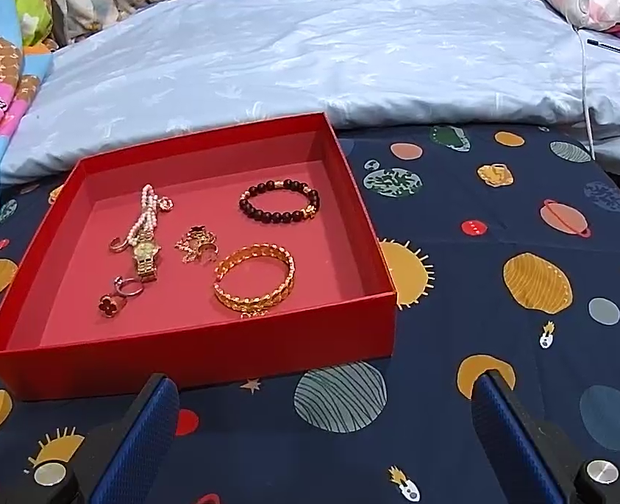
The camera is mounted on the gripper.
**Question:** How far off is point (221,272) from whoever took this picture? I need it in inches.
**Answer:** 12.4 in

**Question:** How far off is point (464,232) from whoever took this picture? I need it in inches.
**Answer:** 13.0 in

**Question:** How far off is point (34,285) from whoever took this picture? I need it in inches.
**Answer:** 11.2 in

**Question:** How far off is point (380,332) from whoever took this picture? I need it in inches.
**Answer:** 9.3 in

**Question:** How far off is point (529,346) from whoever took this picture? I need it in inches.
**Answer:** 9.6 in

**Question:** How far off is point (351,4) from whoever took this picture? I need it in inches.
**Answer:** 34.3 in

